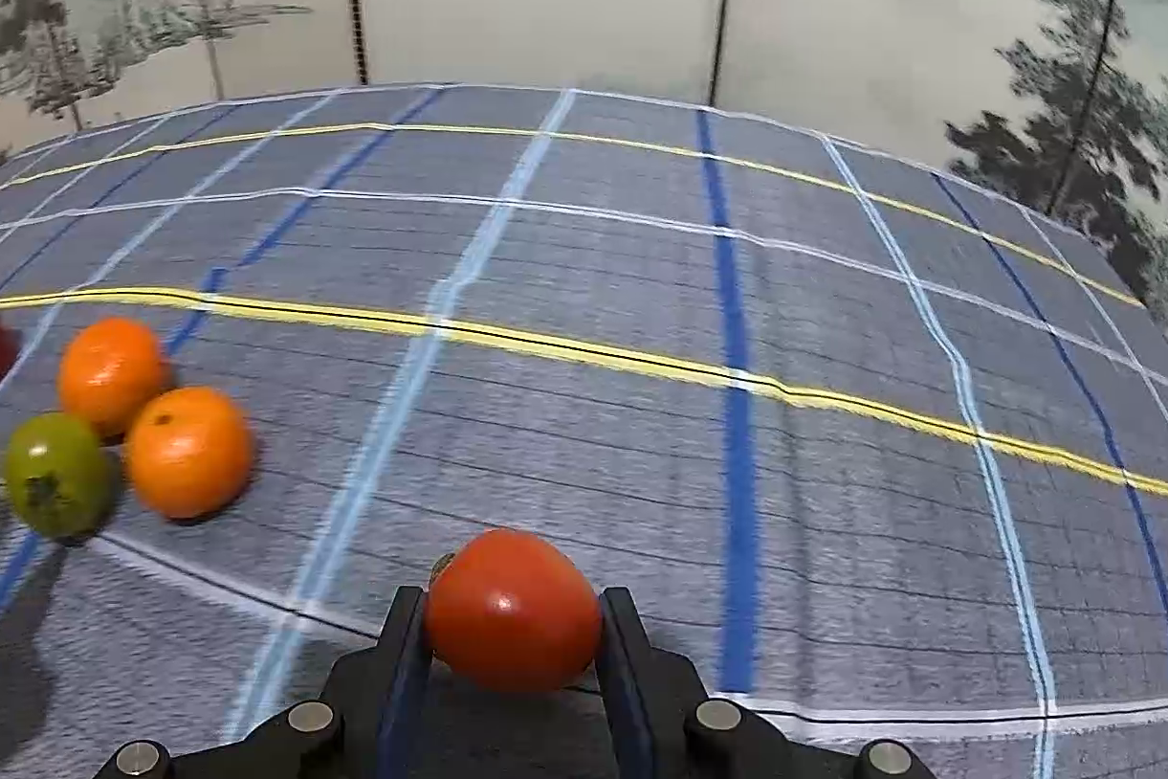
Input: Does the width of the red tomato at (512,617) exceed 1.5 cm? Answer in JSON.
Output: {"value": true}
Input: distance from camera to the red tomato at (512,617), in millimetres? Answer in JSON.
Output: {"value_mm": 100}
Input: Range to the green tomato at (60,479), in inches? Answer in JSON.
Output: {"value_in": 5.1}
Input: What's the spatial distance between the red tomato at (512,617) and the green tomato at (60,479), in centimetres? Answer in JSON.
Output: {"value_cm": 13.0}
